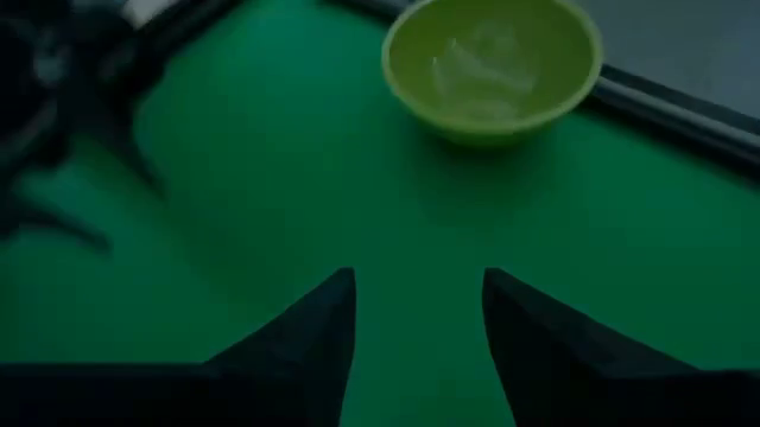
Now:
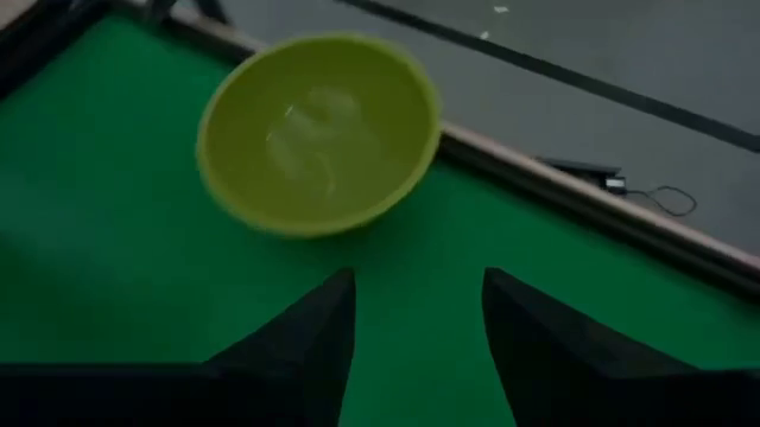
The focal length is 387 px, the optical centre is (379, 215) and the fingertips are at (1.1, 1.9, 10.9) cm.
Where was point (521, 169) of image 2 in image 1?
[677, 117]
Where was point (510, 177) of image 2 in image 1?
[666, 123]
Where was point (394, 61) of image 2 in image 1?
[566, 12]
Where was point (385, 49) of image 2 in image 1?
[560, 1]
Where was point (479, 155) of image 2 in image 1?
[635, 105]
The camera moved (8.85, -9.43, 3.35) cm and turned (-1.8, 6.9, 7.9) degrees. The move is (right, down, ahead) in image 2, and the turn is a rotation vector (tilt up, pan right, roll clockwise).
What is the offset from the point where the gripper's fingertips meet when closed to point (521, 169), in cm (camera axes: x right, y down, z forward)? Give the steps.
Match in image 1: (677, 117)
Lens distortion: small
Without the rotation = (677, 117) rotated by (1.8, -6.9, -7.9) degrees = (596, 78)
Parallax in y = 78 - 169 = -91 px
Pixels from centre = 78 - 215 = -137 px
Depth = (focal length * move down - pixels from centre * move ahead) / parallax = (387 * (-9.43) - (-137) * 3.35) / (-91) = (-3649.41 - (-458.95)) / (-91) = -3190.46 / (-91) = 35.1 cm
Right of the camera = (x - centre x) * depth / focal length = (521 - 379) * 35.1 / 387 = 12.9 cm
Down from the camera = (y - centre y) * depth / focal length = (169 - 215) * 35.1 / 387 = -4.2 cm
From the fingertips = (right, down, depth) - fingertips = (12.9, -4.2, 35.1) - (1.1, 1.9, 10.9) = (11.8, -6.1, 24.2) cm
Between the fingers? no
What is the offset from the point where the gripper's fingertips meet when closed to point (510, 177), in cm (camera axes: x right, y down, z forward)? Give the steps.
Match in image 1: (666, 123)
Lens distortion: small
Without the rotation = (666, 123) rotated by (1.8, -6.9, -7.9) degrees = (587, 84)
Parallax in y = 84 - 177 = -93 px
Pixels from centre = 84 - 215 = -131 px
Depth = (focal length * move down - pixels from centre * move ahead) / parallax = (387 * (-9.43) - (-131) * 3.35) / (-93) = (-3649.41 - (-438.85)) / (-93) = -3210.56 / (-93) = 34.5 cm
Right of the camera = (x - centre x) * depth / focal length = (510 - 379) * 34.5 / 387 = 11.7 cm
Down from the camera = (y - centre y) * depth / focal length = (177 - 215) * 34.5 / 387 = -3.4 cm
From the fingertips = (right, down, depth) - fingertips = (11.7, -3.4, 34.5) - (1.1, 1.9, 10.9) = (10.6, -5.3, 23.6) cm
Between the fingers? no
